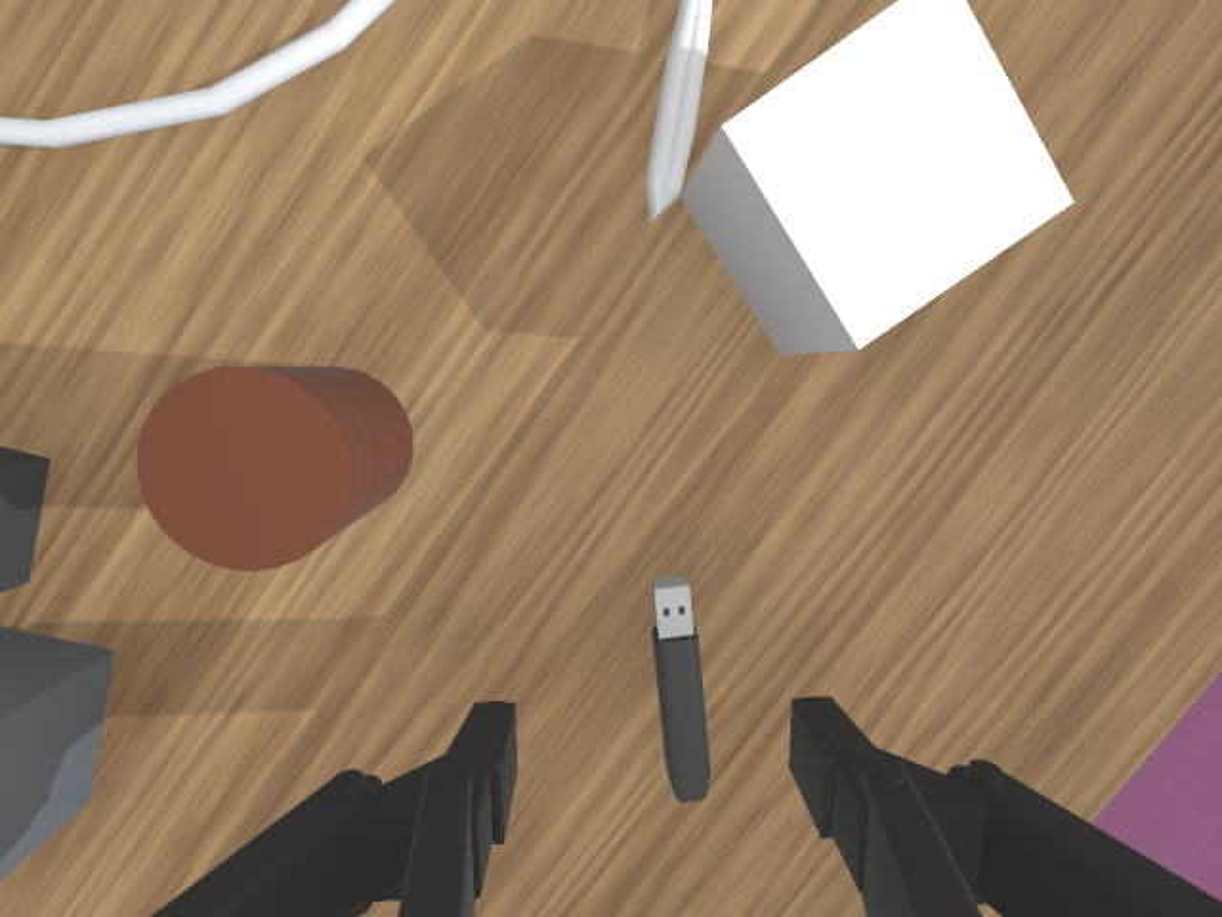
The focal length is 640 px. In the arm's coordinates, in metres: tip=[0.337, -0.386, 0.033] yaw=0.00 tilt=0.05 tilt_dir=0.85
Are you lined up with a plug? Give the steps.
Plug: at (680, 690)
Spot straight below the gripper: (639, 662)
Error right in the picture: about 0.008 m
Error up in the picture: about -0.001 m
Picture right, in the arm's axes = (cos(yaw), sin(yaw)) = (cos(0.00), sin(0.00)) = (1.000, 0.000)
Picture up, in the arm's axes = (-sin(yaw), cos(yaw)) = (0.000, 1.000)
Move = error right * picture right + error up * picture up = 0.008 * (1.000, 0.000) + (-0.001) * (0.000, 1.000) = (0.008, -0.001) m
New position = tip + move = (0.337, -0.386) + (0.008, -0.001) = (0.345, -0.387) m
Distance to move = sqrt(0.008^2 + (-0.001)^2) = 0.008 m
Lined up (within 0.02 m)? 0.008 < 0.02, so yes
